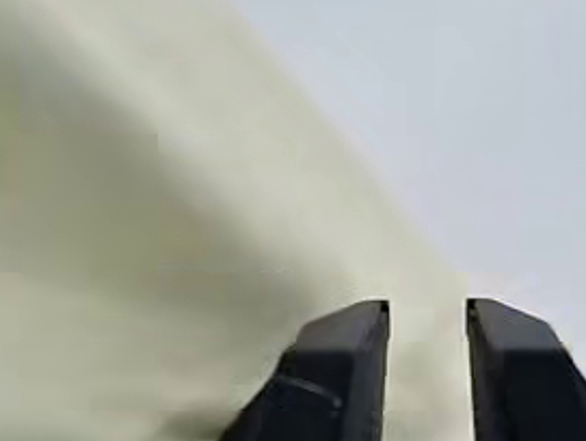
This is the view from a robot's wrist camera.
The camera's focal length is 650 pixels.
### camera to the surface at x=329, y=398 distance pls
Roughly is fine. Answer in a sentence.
It's 3 inches away.

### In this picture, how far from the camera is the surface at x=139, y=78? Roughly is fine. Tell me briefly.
About 6 inches from the camera.

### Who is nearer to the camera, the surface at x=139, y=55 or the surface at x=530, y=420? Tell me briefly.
The surface at x=530, y=420, it seems.

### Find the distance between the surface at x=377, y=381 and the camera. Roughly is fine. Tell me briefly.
Approximately 3 inches.

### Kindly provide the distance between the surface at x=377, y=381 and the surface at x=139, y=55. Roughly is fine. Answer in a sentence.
It comes to 4 inches.

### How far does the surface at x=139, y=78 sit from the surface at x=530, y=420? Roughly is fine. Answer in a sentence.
They're about 4 inches apart.

